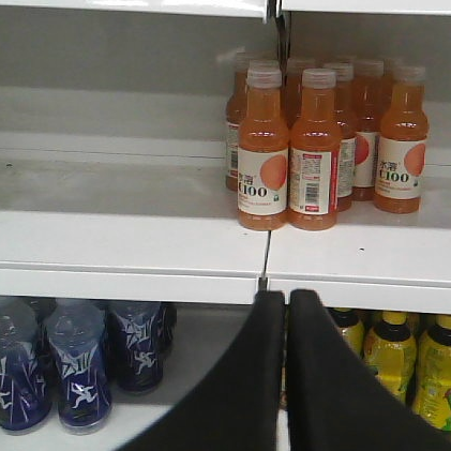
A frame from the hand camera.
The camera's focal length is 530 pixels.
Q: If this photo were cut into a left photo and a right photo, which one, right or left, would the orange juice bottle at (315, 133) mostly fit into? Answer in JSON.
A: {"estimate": "right"}
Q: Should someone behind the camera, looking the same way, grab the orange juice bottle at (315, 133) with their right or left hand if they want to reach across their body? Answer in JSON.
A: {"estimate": "left"}
